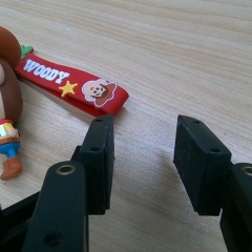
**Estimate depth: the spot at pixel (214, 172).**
Maybe 69 mm.

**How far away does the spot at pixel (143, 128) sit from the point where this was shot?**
Estimated at 123 mm.

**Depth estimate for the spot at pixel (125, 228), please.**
The depth is 100 mm.

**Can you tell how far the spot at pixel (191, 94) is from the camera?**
Somewhere near 134 mm.

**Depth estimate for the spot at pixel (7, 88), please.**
Maybe 105 mm.

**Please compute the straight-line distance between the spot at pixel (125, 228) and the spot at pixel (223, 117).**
They're about 79 mm apart.

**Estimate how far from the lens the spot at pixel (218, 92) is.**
Approximately 135 mm.

